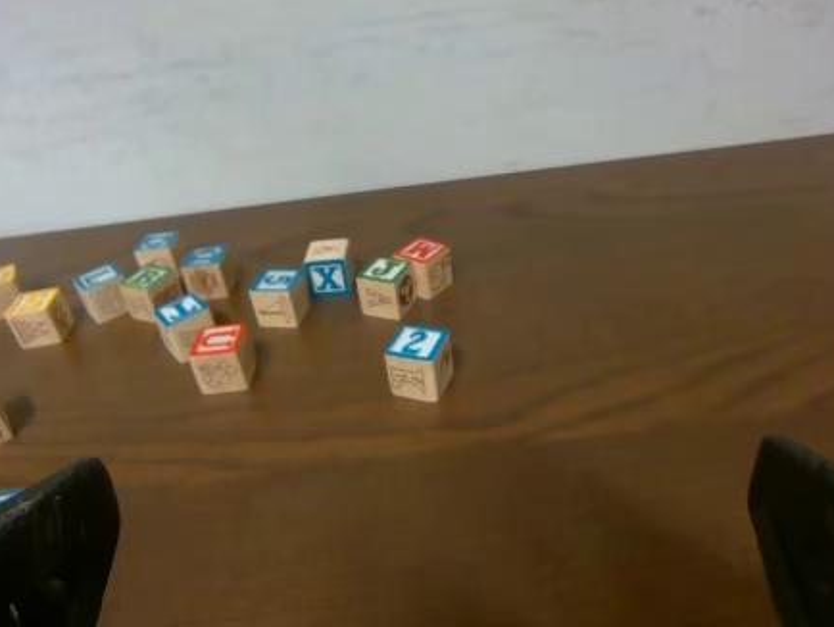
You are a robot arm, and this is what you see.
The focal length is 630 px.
| fingertip-to-block at [417, 351] distance (centimetres) | 24.9 |
